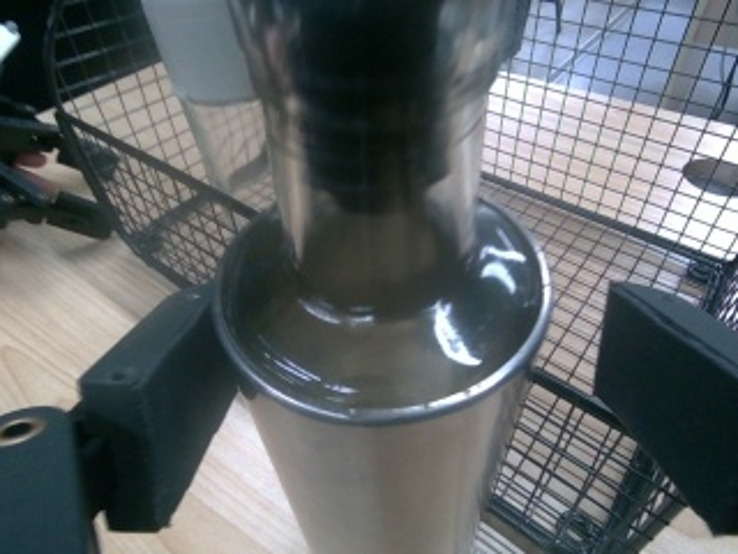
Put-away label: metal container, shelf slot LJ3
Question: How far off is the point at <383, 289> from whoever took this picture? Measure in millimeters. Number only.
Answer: 79

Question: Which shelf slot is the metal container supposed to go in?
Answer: The metal container should go in shelf slot LJ3.

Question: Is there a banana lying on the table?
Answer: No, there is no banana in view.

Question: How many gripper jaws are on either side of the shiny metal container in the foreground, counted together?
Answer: Two jaws

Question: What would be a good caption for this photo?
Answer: A shiny metal container stands on a wooden surface in front of a wire mesh basket.

